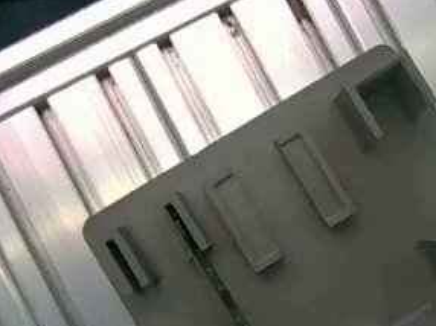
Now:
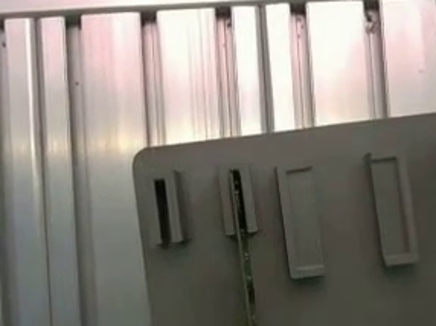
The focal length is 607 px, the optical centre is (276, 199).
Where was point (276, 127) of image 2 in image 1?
[190, 151]
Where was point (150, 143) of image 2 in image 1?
[91, 212]
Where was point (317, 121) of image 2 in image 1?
[223, 130]
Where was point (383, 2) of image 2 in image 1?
[233, 6]
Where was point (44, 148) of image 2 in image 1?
[4, 255]
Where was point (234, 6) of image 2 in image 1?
[109, 65]
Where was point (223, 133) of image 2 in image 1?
[148, 176]
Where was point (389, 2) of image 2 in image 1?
[239, 4]
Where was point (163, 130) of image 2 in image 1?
[98, 196]
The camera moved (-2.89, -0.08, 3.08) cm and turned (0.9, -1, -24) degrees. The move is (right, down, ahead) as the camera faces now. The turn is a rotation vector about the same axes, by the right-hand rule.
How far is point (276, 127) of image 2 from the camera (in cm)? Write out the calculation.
Same point in image 1: (190, 151)
Lens distortion: small
With the camera's turn undone = (190, 151) rotated by (-0.9, 1, 24) degrees = (225, 132)
Parallax in x = 225 − 276 = -51 px
Pixels from centre = 225 − 276 = -51 px
Depth = (focal length × move right − pixels from centre × move ahead) / parallax = (607 × (-2.89) − (-51) × 3.08) / (-51) = (-1754.23 − (-157.08)) / (-51) = -1597.15 / (-51) = 31.3 cm
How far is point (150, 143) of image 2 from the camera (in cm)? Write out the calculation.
Same point in image 1: (91, 212)
Lens distortion: small
With the camera's turn undone = (91, 212) rotated by (-0.9, 1, 24) degrees = (111, 147)
Parallax in x = 111 − 150 = -39 px
Pixels from centre = 111 − 276 = -165 px
Depth = (focal length × move right − pixels from centre × move ahead) / parallax = (607 × (-2.89) − (-165) × 3.08) / (-39) = (-1754.23 − (-508.2)) / (-39) = -1246.03 / (-39) = 31.9 cm
